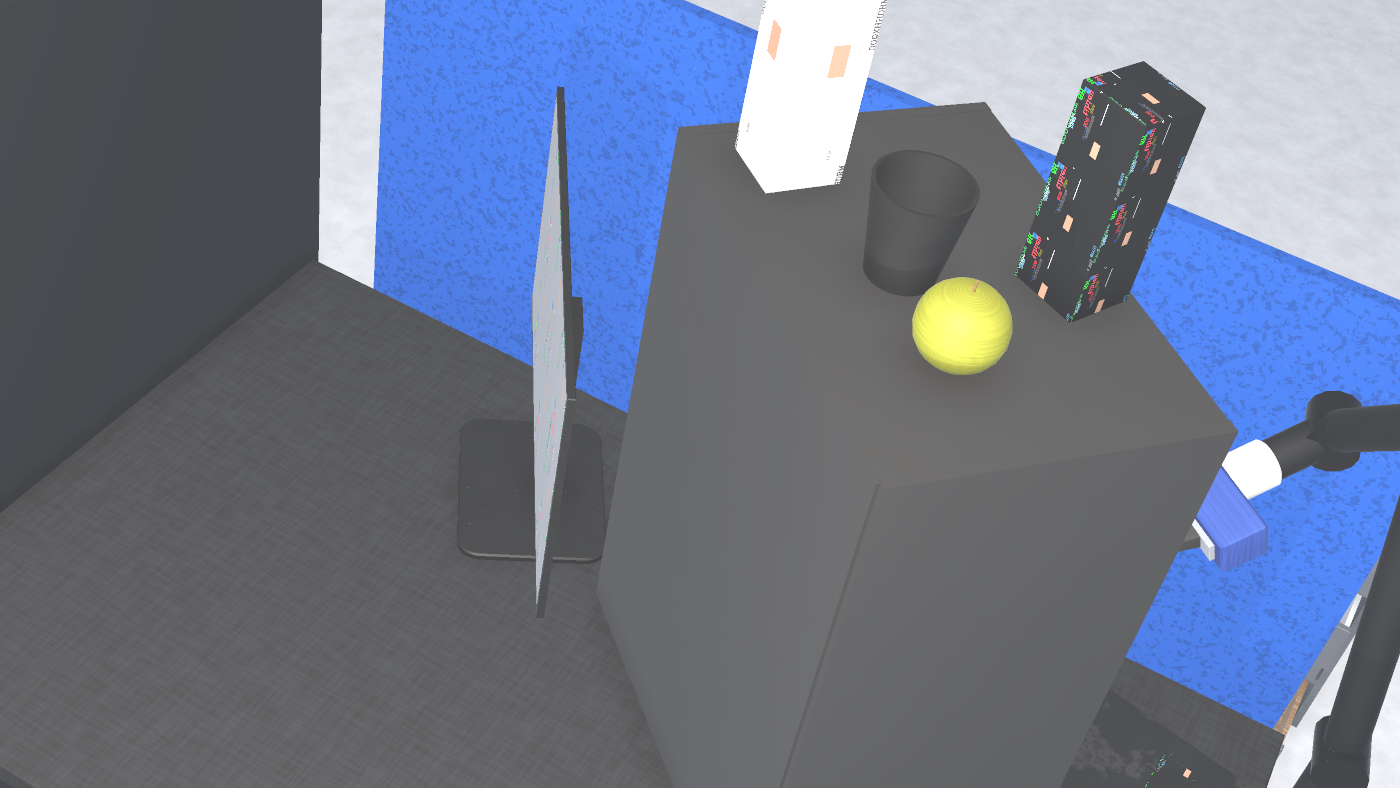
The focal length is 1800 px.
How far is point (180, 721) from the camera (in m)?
1.80
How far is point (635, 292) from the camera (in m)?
2.35
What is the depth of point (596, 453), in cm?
215.5
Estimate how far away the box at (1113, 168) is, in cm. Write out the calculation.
Actual size ≈ 20.9 cm
Edge pixels: (1055, 310), (1154, 69)
Size in the image = √((1154 - 1055)² + (310 - 69)²) = 261 px
Depth = focal length × actual size / size in the image = 1800 × 20.9 / 261 = 144.1 cm
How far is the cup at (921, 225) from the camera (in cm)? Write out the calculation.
Actual size ≈ 11.7 cm
Edge pixels: (915, 295), (928, 152)
Size in the image = √((928 - 915)² + (295 - 152)²) = 144 px
Depth = focal length × actual size / size in the image = 1800 × 11.7 / 144 = 146.2 cm
